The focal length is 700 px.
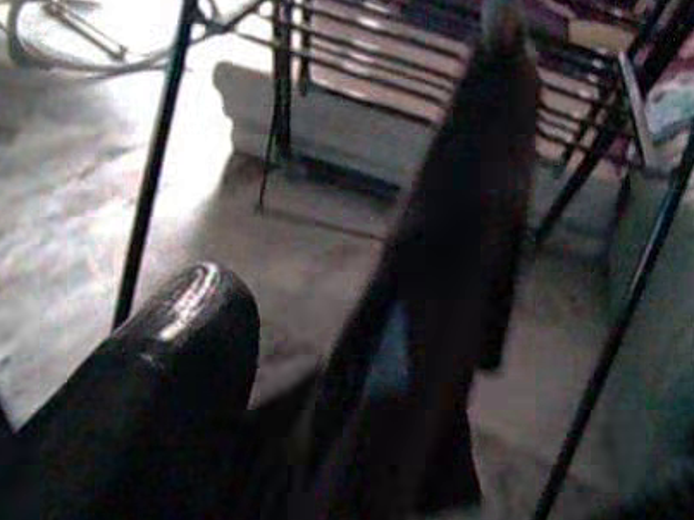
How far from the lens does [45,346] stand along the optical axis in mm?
1050

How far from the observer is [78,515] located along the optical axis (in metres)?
0.062

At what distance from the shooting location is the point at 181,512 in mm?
78

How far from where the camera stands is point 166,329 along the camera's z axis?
0.081m

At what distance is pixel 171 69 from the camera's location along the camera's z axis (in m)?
0.750

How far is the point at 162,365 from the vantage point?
0.076 metres

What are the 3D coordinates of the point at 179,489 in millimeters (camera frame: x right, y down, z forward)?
(-18, 25, 78)

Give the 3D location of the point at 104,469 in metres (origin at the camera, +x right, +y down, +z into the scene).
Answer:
(-0.022, 0.019, 0.065)

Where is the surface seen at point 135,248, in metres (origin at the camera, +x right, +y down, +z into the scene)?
(-0.233, -0.012, 0.808)

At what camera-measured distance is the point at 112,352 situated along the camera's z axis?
3.02 inches

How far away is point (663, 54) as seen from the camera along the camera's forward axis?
3.456ft

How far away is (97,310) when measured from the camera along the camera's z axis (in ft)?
3.678
